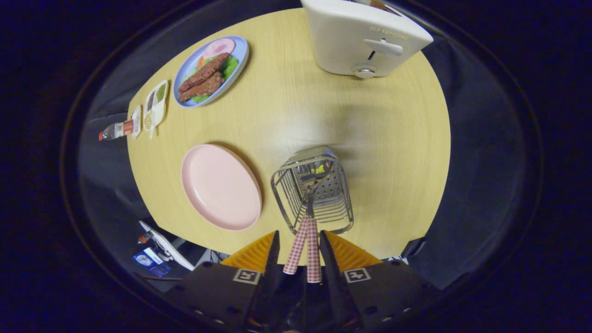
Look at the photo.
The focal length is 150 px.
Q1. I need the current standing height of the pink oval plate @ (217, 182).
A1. around 1.5 centimeters

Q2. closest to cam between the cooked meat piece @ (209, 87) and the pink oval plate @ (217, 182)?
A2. the cooked meat piece

